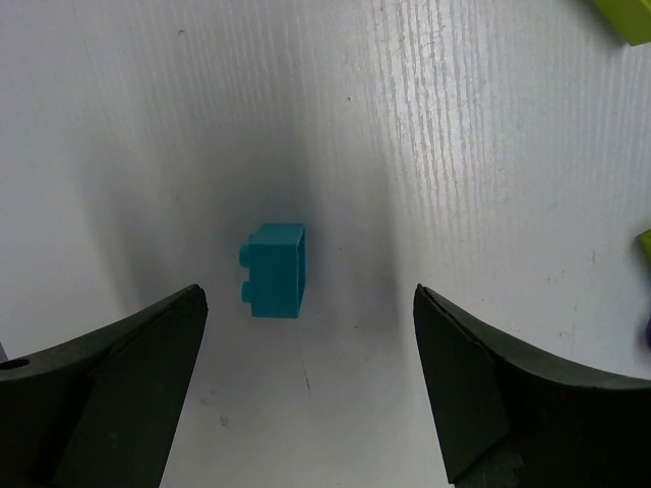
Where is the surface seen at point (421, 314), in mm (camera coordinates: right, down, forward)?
(33, 22, 136)

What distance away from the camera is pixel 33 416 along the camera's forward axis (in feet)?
0.20

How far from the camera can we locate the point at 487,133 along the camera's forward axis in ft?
0.54

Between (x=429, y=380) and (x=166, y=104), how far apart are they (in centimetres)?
15.0

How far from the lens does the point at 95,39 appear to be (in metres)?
0.16

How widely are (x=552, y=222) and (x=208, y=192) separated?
15.4cm

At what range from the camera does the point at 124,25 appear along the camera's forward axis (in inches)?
6.23

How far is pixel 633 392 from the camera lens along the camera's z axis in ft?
0.14

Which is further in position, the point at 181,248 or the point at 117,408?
the point at 181,248

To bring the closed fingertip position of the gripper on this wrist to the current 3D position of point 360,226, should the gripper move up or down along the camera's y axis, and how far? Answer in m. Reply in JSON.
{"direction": "up", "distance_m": 0.027}

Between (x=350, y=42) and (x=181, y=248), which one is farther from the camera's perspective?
(x=181, y=248)

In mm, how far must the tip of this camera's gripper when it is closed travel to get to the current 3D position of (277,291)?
15

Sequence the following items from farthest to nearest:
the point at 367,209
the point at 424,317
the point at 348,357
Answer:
the point at 348,357 → the point at 367,209 → the point at 424,317

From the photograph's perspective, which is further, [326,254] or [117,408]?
[326,254]

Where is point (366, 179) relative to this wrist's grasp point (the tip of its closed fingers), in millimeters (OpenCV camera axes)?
(24, -47, 24)

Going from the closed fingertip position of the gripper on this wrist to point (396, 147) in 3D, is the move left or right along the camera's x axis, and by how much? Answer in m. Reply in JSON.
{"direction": "right", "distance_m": 0.036}

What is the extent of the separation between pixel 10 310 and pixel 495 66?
0.836ft

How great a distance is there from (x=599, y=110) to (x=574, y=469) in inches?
6.12

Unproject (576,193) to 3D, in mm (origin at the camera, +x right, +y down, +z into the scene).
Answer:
(109, -25, 172)

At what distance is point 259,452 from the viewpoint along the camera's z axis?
0.729ft

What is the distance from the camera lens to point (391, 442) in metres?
0.22

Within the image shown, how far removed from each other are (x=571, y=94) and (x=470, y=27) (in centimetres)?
4.9

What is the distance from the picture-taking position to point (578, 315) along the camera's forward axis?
19.0 cm

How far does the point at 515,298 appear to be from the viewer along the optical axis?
188mm

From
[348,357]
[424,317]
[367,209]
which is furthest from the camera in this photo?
[348,357]

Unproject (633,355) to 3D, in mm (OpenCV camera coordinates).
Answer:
(152, 52, 195)

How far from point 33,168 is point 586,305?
0.866ft
